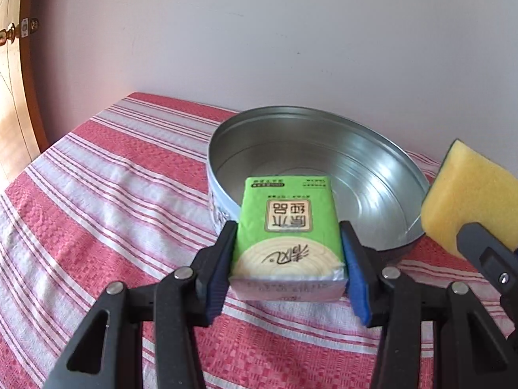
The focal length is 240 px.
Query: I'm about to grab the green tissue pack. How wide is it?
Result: 0.046 m, roughly.
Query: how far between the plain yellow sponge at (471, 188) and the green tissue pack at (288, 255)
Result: Around 0.093 m, point to point.
